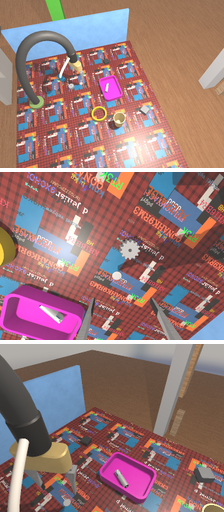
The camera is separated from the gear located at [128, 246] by 0.182 metres.
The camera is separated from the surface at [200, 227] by 0.195 metres.
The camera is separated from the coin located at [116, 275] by 0.224 metres.
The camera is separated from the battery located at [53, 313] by 0.236 metres.
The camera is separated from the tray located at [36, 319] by 0.262 metres.
